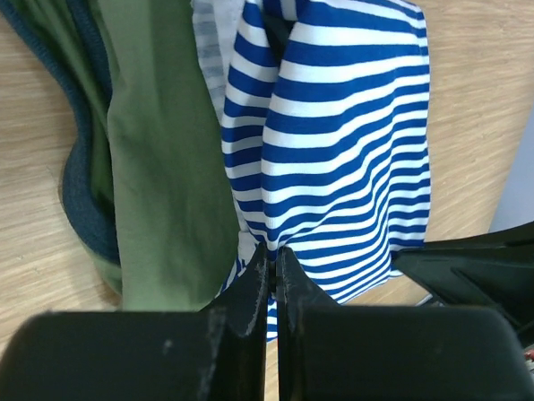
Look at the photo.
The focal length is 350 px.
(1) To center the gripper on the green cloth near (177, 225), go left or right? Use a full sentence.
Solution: Relative to my fingers, the green cloth near (177, 225) is on my left.
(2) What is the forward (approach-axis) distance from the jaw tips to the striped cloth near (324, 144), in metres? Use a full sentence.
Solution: Looking down the gripper's axis, the fingertips are behind the striped cloth near (324, 144) by 0.028m.
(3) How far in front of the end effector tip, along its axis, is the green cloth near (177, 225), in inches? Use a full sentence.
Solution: The fingertips would draw even with the green cloth near (177, 225) after a forward move of 1.5in.
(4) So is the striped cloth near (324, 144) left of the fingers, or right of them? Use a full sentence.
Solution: From the hand's current position, the striped cloth near (324, 144) is to the right.
